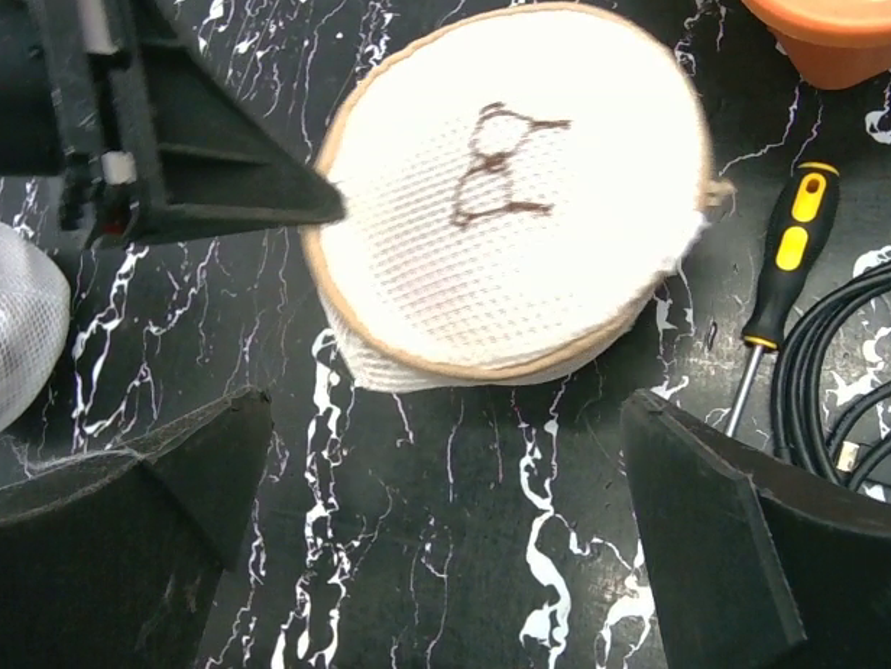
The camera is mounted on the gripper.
In this image, would the laundry bag seen at x=512, y=158 be right or left of the orange bin seen at x=854, y=23?
left
Would going 5 centimeters forward take the gripper's fingertips beyond the orange bin seen at x=854, y=23?
no
In the image, is the laundry bag seen at x=512, y=158 up or down from the orange bin seen at x=854, y=23?
down
